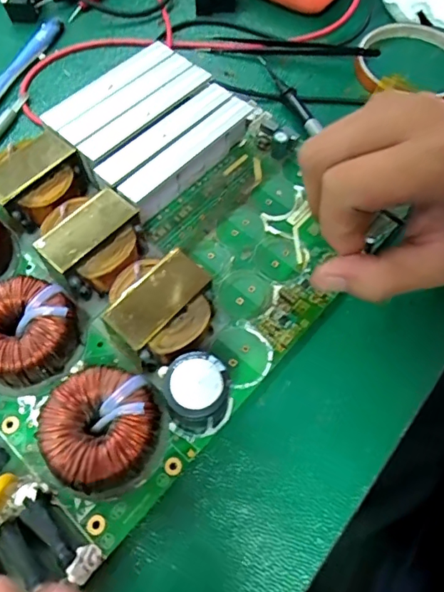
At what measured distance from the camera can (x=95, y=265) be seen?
252mm

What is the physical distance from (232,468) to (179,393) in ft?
0.155

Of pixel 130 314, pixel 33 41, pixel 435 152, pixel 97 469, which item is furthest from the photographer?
pixel 33 41

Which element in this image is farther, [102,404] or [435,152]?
[102,404]

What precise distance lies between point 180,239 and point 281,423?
0.380 feet

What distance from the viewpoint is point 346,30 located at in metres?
0.369

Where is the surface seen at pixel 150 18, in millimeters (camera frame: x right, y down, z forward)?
(-58, -223, 381)

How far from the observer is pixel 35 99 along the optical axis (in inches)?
13.60

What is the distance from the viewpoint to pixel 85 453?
0.213m

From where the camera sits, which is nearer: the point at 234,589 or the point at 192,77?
the point at 234,589

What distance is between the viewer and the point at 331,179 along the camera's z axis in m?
0.189

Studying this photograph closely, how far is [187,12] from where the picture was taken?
1.287ft

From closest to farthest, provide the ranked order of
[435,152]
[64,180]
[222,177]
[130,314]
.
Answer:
[435,152]
[130,314]
[64,180]
[222,177]

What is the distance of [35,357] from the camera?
23.2 centimetres

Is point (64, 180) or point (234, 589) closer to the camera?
point (234, 589)

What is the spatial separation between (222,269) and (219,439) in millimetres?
91

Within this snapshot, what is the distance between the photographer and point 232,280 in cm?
27.7

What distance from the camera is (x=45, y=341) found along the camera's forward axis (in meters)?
0.234

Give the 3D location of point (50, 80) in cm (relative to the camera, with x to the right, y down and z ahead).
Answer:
(-12.5, -15.8, 35.3)

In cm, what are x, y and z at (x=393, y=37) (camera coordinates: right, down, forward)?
(13.4, -20.1, 36.7)

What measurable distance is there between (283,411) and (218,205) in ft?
0.411

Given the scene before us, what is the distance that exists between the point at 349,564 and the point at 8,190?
0.359 metres

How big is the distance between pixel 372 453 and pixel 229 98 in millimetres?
212
